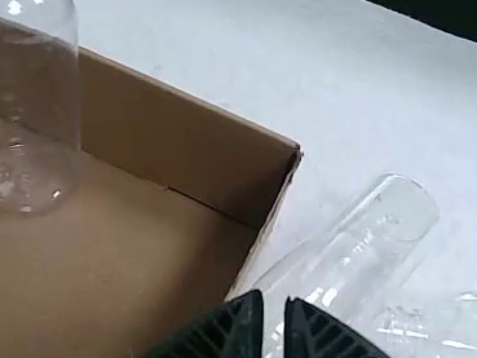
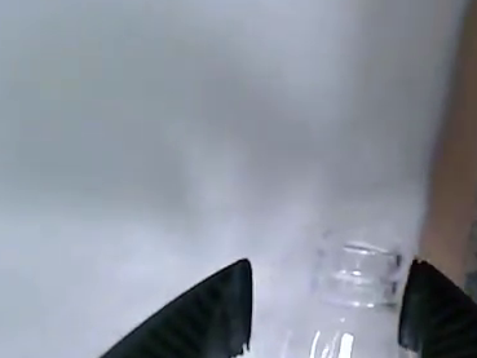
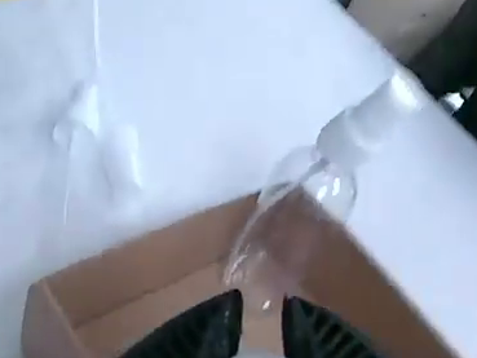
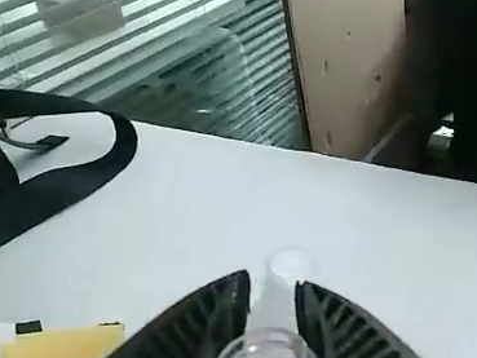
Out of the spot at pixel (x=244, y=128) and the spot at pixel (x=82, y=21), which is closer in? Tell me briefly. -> The spot at pixel (x=82, y=21), it seems.
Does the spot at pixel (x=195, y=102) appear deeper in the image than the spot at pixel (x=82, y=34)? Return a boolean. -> true
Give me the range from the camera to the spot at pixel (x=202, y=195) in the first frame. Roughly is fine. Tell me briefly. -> About 254 millimetres.
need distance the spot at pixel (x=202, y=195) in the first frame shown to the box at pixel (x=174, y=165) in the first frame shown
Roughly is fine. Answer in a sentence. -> It comes to 18 millimetres.
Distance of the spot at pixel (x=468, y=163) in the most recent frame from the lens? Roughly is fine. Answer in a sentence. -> It's about 624 millimetres away.
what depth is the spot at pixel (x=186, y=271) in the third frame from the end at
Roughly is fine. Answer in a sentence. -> Its depth is about 155 millimetres.
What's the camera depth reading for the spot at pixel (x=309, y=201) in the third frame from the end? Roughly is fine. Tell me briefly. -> 154 millimetres from the camera.
